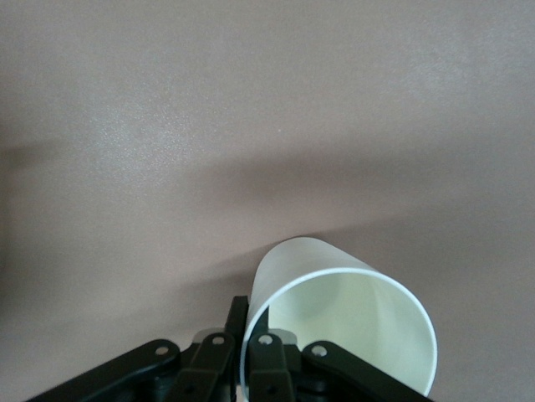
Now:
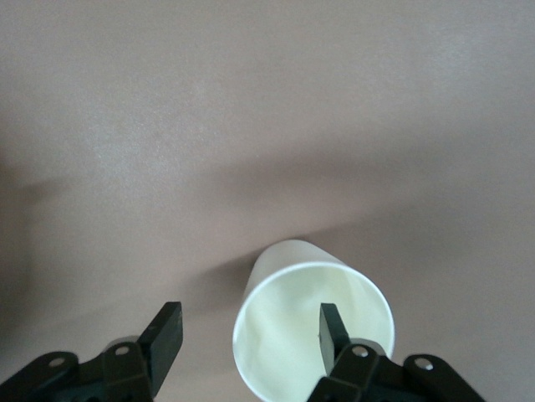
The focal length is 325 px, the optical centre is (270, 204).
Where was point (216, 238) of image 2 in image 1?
[225, 223]
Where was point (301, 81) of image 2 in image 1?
[336, 45]
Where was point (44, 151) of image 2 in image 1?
[31, 109]
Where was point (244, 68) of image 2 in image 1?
[270, 25]
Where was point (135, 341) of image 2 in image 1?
on the gripper
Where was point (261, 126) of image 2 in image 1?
[286, 95]
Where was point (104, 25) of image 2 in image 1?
out of view
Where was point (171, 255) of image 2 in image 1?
[172, 239]
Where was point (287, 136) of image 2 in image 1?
[315, 109]
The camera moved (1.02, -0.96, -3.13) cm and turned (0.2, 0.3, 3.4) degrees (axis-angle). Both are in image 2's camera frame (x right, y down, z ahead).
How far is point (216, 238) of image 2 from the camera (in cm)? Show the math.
In image 1: (225, 223)
Lens distortion: small
Without the rotation = (225, 223) rotated by (-0.2, -0.3, -3.4) degrees = (224, 227)
Parallax in y = 227 − 238 = -11 px
Pixels from centre = 227 − 204 = 23 px
Depth = (focal length × move down − pixels from centre × move ahead) / parallax = (325 × (-0.96) − 23 × (-3.13)) / (-11) = (-312 − (-71.99)) / (-11) = -240.01 / (-11) = 21.8 cm
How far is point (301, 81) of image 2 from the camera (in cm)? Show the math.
In image 1: (336, 45)
Lens distortion: small
Without the rotation = (336, 45) rotated by (-0.2, -0.3, -3.4) degrees = (325, 43)
Parallax in y = 43 − 81 = -38 px
Pixels from centre = 43 − 204 = -161 px
Depth = (focal length × move down − pixels from centre × move ahead) / parallax = (325 × (-0.96) − (-161) × (-3.13)) / (-38) = (-312 − 503.93) / (-38) = -815.93 / (-38) = 21.5 cm
